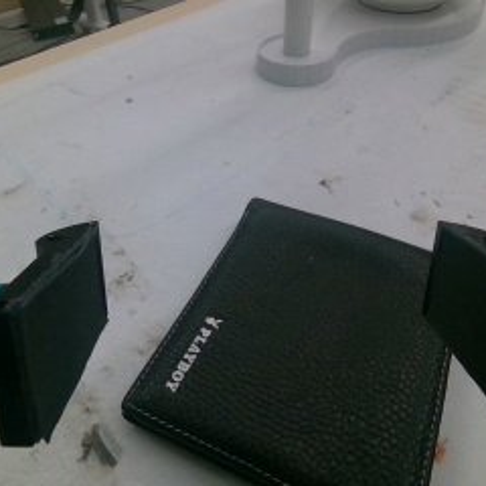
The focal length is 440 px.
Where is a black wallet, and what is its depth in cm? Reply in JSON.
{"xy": [290, 383], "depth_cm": 15.2}
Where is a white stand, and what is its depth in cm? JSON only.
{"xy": [300, 55], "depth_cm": 31.7}
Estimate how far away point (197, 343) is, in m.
0.164
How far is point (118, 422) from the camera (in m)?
0.160
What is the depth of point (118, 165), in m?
0.262
